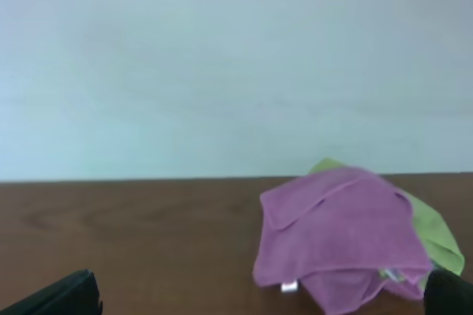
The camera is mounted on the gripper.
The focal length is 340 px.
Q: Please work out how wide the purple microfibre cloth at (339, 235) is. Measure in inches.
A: approx. 8.3 in
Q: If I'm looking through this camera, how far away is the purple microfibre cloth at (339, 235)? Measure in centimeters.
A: approx. 43.8 cm
